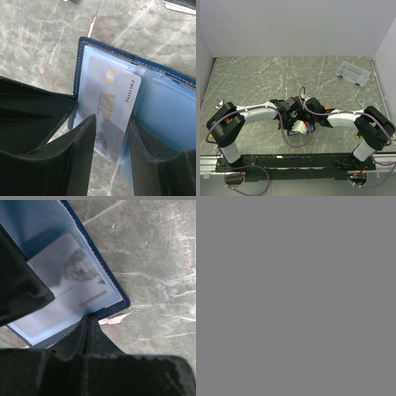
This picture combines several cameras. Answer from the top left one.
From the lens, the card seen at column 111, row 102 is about 14.9 centimetres away.
